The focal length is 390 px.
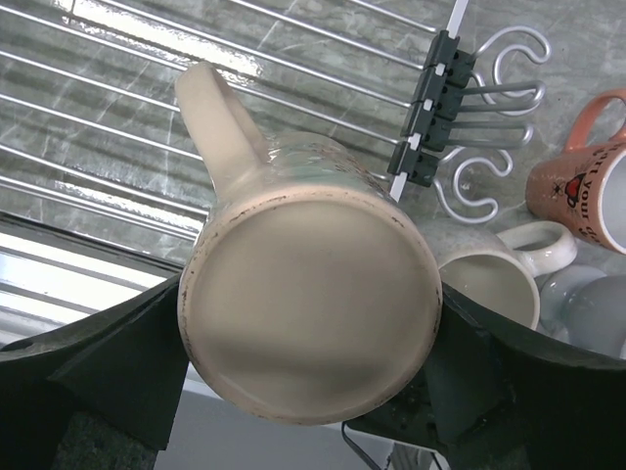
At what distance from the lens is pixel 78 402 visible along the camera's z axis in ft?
0.233

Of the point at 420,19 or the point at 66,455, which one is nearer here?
the point at 66,455

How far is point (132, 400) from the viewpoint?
0.297 feet

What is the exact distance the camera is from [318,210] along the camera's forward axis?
95 millimetres

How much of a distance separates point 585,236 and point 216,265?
23.2cm

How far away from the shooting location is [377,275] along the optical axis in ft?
0.335

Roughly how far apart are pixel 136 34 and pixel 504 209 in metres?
0.297

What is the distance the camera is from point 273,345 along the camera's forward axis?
10.6 cm

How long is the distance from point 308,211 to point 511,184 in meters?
0.255

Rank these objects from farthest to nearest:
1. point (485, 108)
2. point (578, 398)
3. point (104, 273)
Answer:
point (104, 273), point (485, 108), point (578, 398)

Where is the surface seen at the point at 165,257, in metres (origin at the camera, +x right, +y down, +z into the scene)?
(-0.117, 0.018, 0.289)

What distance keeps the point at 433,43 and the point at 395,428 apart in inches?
11.48

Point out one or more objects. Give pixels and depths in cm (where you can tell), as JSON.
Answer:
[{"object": "cream-white cup", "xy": [494, 279], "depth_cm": 23.9}, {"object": "pale cup", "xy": [592, 311], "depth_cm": 25.5}, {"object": "tan cup", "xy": [285, 166]}, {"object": "salmon-red cup", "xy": [579, 191], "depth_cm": 22.5}]

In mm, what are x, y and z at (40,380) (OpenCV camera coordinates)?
(-45, 24, 62)

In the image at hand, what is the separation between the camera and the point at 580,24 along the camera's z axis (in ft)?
0.918

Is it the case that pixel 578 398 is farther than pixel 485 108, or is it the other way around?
pixel 485 108

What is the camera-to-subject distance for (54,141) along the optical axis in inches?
10.62

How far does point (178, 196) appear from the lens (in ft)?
0.926
